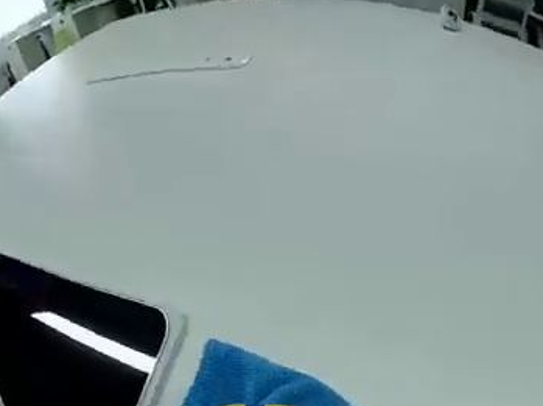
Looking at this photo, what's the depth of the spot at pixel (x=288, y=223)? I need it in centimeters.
22.6 centimeters.
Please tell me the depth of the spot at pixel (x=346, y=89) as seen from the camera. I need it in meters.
0.382 meters.
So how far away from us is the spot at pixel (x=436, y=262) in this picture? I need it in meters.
0.199 meters.
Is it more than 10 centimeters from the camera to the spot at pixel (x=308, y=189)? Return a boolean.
True
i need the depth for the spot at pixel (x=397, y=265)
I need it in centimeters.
19.9 centimeters.
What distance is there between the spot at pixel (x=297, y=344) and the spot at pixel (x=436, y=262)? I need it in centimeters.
11.1 centimeters.
